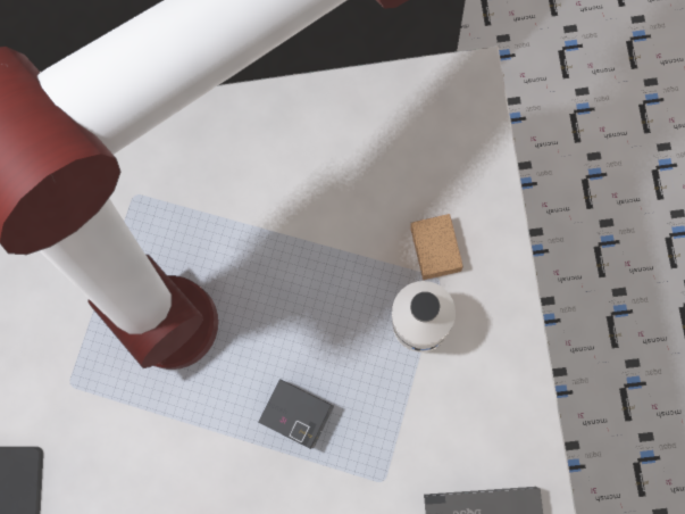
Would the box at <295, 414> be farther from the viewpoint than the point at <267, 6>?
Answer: yes
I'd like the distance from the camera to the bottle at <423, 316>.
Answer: 34.5 inches
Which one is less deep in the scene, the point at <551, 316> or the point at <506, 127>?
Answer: the point at <506, 127>
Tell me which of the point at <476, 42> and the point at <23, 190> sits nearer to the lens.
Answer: the point at <23, 190>
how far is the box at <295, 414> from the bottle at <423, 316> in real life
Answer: 8.0 inches
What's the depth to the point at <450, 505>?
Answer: 37.7 inches
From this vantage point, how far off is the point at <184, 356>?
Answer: 39.6 inches
